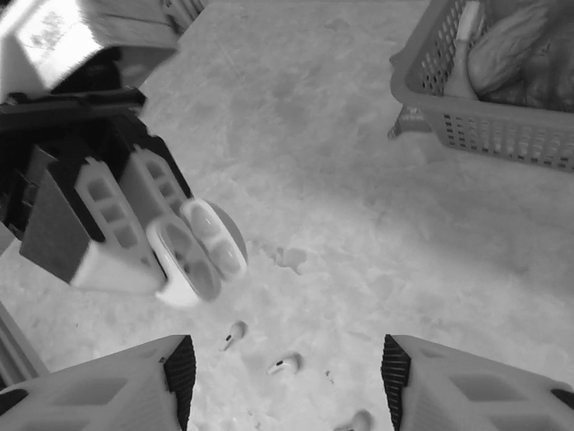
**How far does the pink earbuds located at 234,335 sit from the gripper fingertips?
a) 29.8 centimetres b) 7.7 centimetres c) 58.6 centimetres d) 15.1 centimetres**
a

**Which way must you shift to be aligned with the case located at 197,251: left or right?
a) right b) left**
b

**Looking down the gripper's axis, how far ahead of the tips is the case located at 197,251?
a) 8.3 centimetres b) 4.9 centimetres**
a

